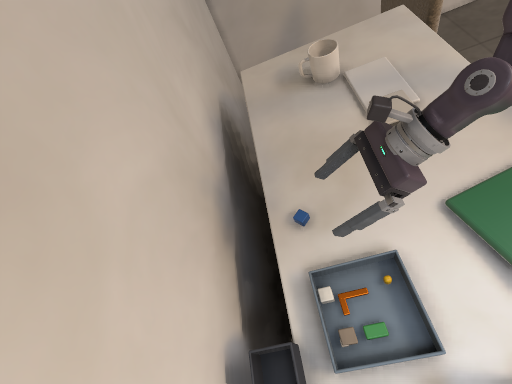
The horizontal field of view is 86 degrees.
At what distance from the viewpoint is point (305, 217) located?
0.619 meters

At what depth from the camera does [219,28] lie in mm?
1858

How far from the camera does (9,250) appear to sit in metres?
0.234

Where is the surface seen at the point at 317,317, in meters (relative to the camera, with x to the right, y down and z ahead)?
(0.118, 0.242, 0.526)

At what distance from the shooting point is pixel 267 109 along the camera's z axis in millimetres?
894

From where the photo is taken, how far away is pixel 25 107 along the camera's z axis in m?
0.290

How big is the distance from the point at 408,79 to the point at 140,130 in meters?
0.721

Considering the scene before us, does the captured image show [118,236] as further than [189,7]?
No

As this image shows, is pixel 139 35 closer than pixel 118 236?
No

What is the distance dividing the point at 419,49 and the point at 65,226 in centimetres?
97.9

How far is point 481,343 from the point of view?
1.413 ft

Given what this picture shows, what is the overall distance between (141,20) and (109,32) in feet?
0.656

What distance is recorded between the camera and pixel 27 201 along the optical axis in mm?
261

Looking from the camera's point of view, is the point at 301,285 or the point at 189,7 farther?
the point at 189,7

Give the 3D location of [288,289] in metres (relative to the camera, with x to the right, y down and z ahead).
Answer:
(0.068, 0.204, 0.571)

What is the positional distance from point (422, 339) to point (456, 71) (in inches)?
26.68

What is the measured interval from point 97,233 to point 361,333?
454 millimetres

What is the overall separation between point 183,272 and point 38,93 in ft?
1.097

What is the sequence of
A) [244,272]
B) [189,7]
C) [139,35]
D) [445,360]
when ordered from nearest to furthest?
1. [445,360]
2. [139,35]
3. [244,272]
4. [189,7]

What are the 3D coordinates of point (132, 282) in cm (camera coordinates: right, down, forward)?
(-16.4, 12.0, 36.1)

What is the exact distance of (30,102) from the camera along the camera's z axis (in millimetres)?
298

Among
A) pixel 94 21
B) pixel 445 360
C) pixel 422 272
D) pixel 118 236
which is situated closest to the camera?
pixel 118 236

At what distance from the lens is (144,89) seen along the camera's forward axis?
0.563m
